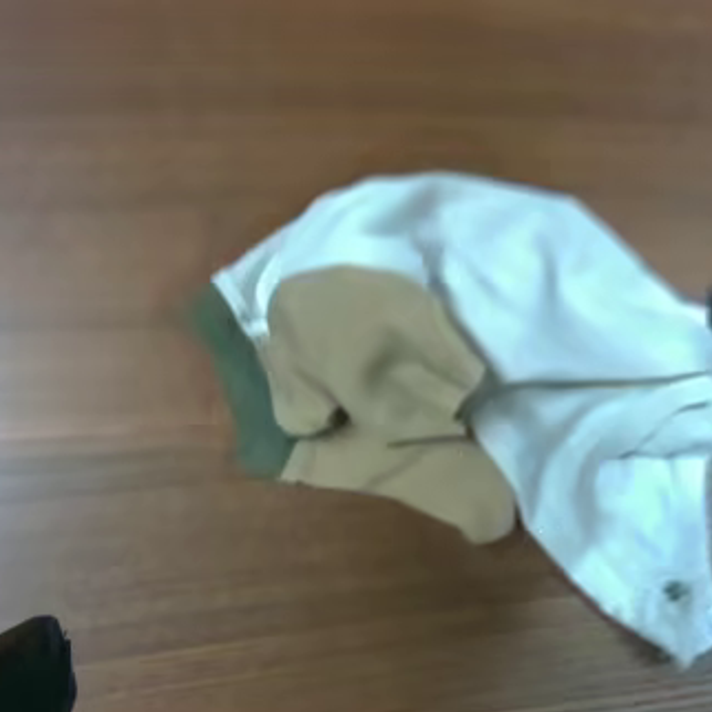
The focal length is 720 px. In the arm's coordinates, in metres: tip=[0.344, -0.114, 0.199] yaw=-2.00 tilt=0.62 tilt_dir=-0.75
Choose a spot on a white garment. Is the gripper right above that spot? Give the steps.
White garment: at (631, 396)
Where the gripper would land: (309, 541)
Error right in the picture ≈ 0.152 m
Error up in the picture ≈ 0.069 m
Picture right, in the arm's axes = (cos(yaw), sin(yaw)) = (cos(-2.00), sin(-2.00)) = (-0.416, -0.909)
Picture up, in the arm's axes = (-sin(yaw), cos(yaw)) = (0.909, -0.416)
Move = error right * picture right + error up * picture up = 0.152 * (-0.416, -0.909) + 0.069 * (0.909, -0.416) = (-0.001, -0.167) m
New position = tip + move = (0.344, -0.114) + (-0.001, -0.167) = (0.343, -0.281) m
Length of the move = sqrt((-0.001)^2 + (-0.167)^2) = 0.167 m
Lined up (within 0.02 m)? 0.167 >= 0.02, so no
